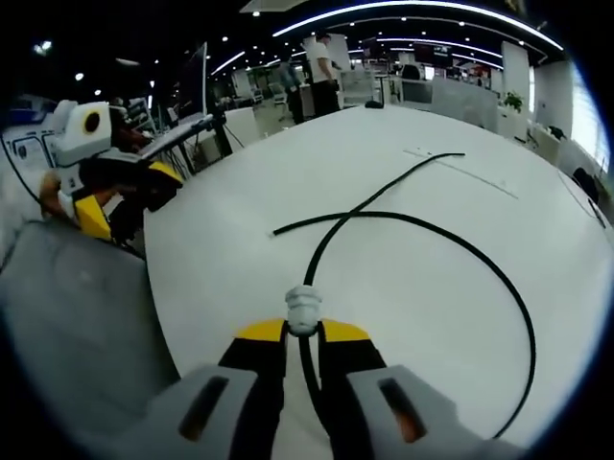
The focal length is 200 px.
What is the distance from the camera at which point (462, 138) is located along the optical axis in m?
0.472

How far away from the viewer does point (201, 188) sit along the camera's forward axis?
45.4 centimetres

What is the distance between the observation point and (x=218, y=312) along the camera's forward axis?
20.1cm

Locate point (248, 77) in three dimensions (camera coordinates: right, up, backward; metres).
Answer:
(-1.634, 4.317, -4.265)

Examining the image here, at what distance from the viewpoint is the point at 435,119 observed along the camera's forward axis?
65.0 centimetres

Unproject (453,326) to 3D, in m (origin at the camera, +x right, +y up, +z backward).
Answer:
(0.141, -0.092, -0.141)

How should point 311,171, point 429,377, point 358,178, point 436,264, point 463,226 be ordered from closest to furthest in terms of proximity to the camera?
point 429,377, point 436,264, point 463,226, point 358,178, point 311,171

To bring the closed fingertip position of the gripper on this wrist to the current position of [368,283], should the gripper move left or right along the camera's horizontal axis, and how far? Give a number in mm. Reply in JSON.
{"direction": "right", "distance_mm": 60}

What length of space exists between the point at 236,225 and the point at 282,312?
0.573 feet

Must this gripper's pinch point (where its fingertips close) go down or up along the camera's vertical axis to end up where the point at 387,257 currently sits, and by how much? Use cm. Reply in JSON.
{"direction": "up", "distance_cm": 3.2}

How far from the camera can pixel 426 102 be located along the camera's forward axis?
1.634m

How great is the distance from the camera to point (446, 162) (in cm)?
36.1

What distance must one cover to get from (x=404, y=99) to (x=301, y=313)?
259.7 centimetres

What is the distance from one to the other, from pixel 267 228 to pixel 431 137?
550 mm

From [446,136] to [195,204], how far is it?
74.6 cm

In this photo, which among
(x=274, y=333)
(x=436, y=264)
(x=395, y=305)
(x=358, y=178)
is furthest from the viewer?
(x=358, y=178)

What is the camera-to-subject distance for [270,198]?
35.1 cm

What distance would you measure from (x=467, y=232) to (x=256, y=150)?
0.572m

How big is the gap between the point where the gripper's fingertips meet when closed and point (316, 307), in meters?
0.012

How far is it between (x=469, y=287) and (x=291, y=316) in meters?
0.194

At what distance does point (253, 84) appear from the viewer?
4438mm

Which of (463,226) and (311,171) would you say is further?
(311,171)

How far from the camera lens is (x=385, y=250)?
0.227 meters

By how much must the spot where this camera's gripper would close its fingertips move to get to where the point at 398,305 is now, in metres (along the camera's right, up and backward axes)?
(0.085, -0.011, -0.049)

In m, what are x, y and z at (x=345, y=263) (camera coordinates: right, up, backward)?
(0.044, -0.036, -0.225)

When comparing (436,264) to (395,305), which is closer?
(395,305)
